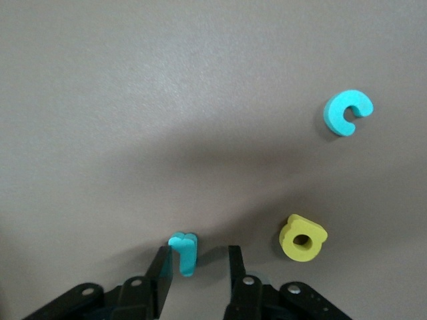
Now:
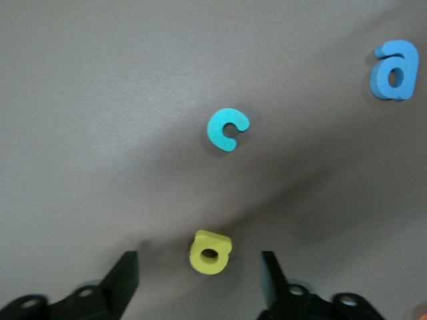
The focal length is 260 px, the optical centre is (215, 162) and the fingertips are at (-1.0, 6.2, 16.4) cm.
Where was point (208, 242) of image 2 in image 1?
[304, 227]
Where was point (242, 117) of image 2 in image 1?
[367, 101]
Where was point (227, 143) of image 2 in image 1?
[346, 126]
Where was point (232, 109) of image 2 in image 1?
[358, 91]
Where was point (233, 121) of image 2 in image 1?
[357, 104]
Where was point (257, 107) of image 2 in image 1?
[385, 92]
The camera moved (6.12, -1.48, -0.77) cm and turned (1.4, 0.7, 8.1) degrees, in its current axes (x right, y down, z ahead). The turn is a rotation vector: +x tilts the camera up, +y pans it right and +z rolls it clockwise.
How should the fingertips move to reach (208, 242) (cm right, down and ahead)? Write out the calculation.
Same point in image 1: (304, 227)
Lens distortion: small
Without the rotation = (304, 227) rotated by (-1.4, -0.7, -8.1) degrees = (310, 220)
Parallax in x = 310 - 208 = 102 px
Pixels from centre = 310 - 215 = 95 px
Depth = (focal length × move right - pixels from centre × move ahead) / parallax = (260 × 6.12 - 95 × (-0.77)) / 102 = (1591.2 - (-73.15)) / 102 = 1664.35 / 102 = 16.3 cm
Right of the camera = (x - centre x) × depth / focal length = (208 - 215) × 16.3 / 260 = -0.4 cm
Down from the camera = (y - centre y) × depth / focal length = (242 - 162) × 16.3 / 260 = 5.0 cm
Offset = (right, down, depth) - fingertips = (-0.4, 5.0, 16.3) - (-1.0, 6.2, 16.4) = (0.6, -1.2, -0.1) cm
If I closed now, would that point be between the fingertips? maybe
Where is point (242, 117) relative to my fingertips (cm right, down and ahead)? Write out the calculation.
Same point in image 1: (367, 101)
Lens distortion: small
Without the rotation = (367, 101) rotated by (-1.4, -0.7, -8.1) degrees = (352, 88)
Parallax in x = 352 - 242 = 110 px
Pixels from centre = 352 - 215 = 137 px
Depth = (focal length × move right - pixels from centre × move ahead) / parallax = (260 × 6.12 - 137 × (-0.77)) / 110 = (1591.2 - (-105.49)) / 110 = 1696.69 / 110 = 15.4 cm
Right of the camera = (x - centre x) × depth / focal length = (242 - 215) × 15.4 / 260 = 1.6 cm
Down from the camera = (y - centre y) × depth / focal length = (117 - 162) × 15.4 / 260 = -2.7 cm
Offset = (right, down, depth) - fingertips = (1.6, -2.7, 15.4) - (-1.0, 6.2, 16.4) = (2.6, -8.9, -1.0) cm
If I closed now, would that point be between the fingertips? no
